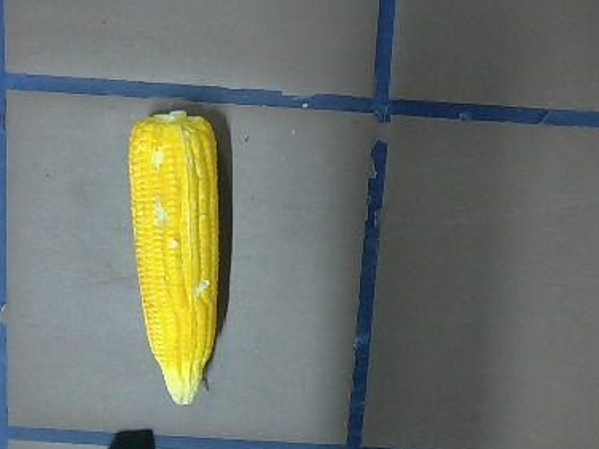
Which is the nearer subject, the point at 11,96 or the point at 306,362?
the point at 11,96

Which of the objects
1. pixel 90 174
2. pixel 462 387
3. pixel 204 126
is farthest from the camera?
pixel 462 387

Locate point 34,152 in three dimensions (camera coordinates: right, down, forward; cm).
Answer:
(-16.7, -4.6, 46.7)

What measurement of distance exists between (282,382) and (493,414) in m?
0.145

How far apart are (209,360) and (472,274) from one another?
0.183m

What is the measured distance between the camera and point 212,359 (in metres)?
0.500

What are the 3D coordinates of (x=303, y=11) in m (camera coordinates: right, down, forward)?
(0.002, -0.130, 0.442)

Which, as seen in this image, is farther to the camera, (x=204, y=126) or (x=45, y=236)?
(x=45, y=236)

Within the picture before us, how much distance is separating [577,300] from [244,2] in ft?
0.946

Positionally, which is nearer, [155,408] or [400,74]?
[400,74]

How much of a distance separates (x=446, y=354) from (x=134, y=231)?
0.721 ft

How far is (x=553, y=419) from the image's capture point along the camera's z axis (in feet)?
1.665

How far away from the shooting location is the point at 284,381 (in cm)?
50.3

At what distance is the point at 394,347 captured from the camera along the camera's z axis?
49.6 cm

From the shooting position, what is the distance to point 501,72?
1.473 feet

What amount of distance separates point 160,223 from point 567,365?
28.6 centimetres

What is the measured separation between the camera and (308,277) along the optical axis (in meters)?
0.485

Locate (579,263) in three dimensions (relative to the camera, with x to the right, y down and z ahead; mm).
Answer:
(183, 25, 479)

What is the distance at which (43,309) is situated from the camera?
49.3 centimetres

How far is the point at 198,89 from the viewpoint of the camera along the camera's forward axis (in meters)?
0.455

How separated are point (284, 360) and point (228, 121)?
164 mm

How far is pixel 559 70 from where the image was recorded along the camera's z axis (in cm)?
44.8

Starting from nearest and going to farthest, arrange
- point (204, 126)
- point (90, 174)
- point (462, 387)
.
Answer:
point (204, 126) → point (90, 174) → point (462, 387)
